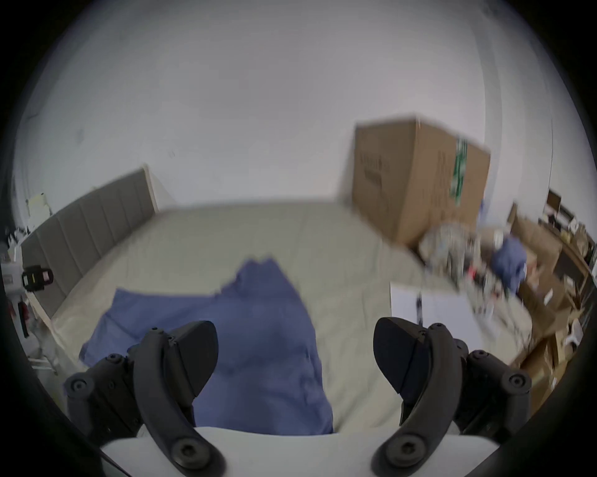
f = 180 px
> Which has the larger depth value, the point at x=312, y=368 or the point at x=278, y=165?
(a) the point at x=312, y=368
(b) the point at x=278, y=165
b
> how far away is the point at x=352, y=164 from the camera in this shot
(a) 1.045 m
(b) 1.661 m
a
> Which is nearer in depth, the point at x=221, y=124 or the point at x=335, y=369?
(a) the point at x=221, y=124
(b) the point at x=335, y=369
b
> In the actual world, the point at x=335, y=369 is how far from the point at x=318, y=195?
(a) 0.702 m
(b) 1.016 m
b
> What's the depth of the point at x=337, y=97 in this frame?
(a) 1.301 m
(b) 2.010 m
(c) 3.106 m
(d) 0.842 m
d
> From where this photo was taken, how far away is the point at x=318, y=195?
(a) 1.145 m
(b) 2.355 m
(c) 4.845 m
a
